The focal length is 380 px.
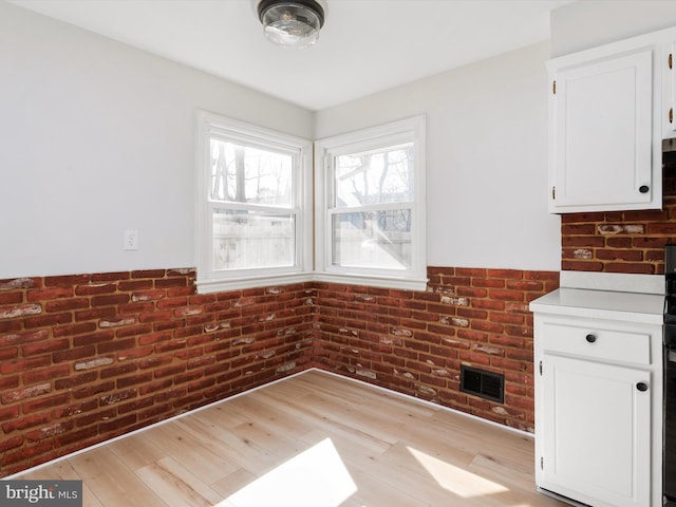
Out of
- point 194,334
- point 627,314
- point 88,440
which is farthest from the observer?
point 194,334

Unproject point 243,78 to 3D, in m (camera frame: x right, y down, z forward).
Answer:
(-0.71, -1.32, 2.88)

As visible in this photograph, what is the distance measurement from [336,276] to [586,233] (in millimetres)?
1962

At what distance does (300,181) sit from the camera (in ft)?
11.8

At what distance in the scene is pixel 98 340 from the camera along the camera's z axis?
7.43ft

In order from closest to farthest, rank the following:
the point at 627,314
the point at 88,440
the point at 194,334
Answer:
the point at 627,314 < the point at 88,440 < the point at 194,334

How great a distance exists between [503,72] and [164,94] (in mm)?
2245

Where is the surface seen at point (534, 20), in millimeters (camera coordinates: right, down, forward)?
(1100, -1301, 2137)

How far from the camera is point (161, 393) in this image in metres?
2.57

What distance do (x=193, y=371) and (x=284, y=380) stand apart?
0.85 m

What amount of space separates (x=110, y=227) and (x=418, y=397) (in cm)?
243

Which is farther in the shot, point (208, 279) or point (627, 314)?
point (208, 279)

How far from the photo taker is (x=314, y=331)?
3639 mm

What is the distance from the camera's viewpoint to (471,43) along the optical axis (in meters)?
2.38

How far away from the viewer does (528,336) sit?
2.40m

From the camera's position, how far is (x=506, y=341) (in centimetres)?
249

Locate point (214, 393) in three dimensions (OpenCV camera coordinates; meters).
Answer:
(-0.93, 1.06, 2.89)

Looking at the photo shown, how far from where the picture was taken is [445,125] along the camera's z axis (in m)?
2.77

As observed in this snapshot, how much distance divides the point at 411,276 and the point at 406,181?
0.77 metres

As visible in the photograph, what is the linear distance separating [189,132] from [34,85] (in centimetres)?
87

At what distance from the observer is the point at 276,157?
3.41 m

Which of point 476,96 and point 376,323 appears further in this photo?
point 376,323
